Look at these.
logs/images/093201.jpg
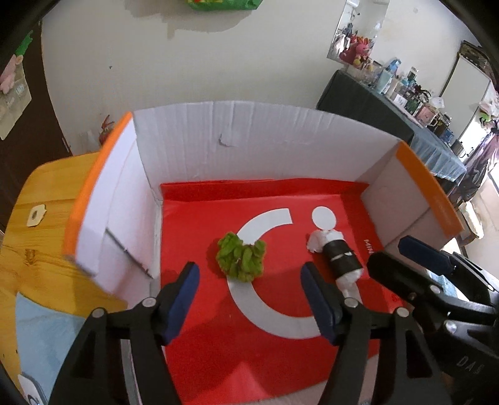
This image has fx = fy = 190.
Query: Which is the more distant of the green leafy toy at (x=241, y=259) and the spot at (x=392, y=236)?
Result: spot at (x=392, y=236)
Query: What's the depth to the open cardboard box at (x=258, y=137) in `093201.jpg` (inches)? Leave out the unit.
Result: 6.1
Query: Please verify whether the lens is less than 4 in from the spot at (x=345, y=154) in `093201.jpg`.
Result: No.
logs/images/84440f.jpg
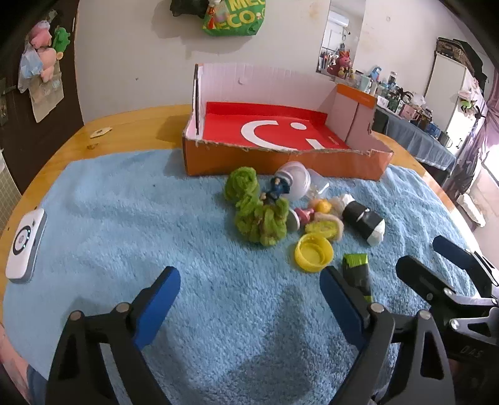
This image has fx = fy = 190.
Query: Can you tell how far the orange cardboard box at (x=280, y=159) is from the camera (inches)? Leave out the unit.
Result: 7.2
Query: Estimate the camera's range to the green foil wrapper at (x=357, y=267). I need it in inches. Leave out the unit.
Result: 5.1
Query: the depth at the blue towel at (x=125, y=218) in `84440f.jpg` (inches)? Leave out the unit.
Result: 5.9
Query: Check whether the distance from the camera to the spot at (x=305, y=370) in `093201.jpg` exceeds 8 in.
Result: No.
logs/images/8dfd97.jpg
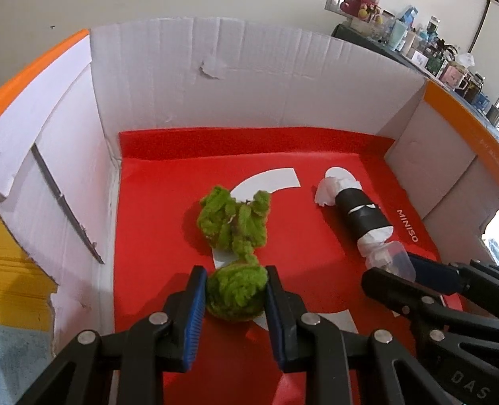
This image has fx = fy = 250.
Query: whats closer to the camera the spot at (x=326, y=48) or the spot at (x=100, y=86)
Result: spot at (x=100, y=86)
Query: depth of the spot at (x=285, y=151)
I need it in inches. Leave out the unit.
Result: 8.0
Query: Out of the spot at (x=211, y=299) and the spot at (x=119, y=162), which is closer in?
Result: spot at (x=211, y=299)
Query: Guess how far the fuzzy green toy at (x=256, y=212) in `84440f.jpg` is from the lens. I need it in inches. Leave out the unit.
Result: 5.5
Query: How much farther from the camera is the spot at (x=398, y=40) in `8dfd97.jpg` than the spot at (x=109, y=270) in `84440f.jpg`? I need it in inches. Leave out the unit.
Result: 24.8
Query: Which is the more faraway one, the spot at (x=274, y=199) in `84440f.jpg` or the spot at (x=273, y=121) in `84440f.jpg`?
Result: spot at (x=273, y=121) in `84440f.jpg`
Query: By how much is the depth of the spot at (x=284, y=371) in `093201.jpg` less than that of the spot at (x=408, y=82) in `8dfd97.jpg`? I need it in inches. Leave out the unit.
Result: 1.9
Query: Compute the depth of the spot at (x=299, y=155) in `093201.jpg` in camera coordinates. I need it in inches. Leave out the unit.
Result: 7.0
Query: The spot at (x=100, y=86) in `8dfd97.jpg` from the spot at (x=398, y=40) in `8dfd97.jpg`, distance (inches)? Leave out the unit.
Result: 46.2
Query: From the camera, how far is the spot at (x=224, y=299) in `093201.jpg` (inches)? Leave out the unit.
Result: 5.9
